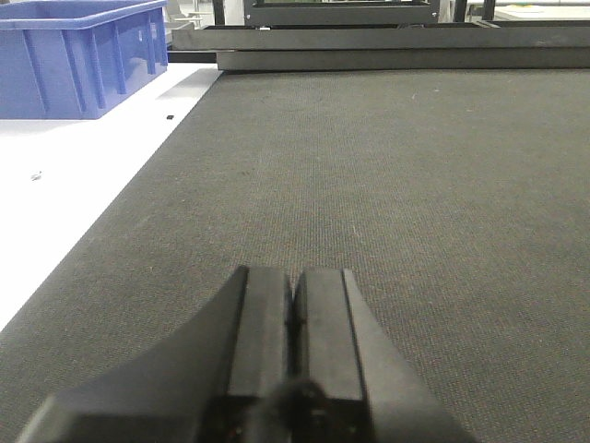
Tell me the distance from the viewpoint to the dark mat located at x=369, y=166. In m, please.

0.517 m

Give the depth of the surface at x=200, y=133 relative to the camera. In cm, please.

65.4 cm

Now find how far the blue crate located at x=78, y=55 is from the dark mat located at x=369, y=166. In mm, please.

518 mm

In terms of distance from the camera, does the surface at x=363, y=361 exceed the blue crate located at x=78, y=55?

No

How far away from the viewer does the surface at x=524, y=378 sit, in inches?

9.7 in

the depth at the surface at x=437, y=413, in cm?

6.7 cm

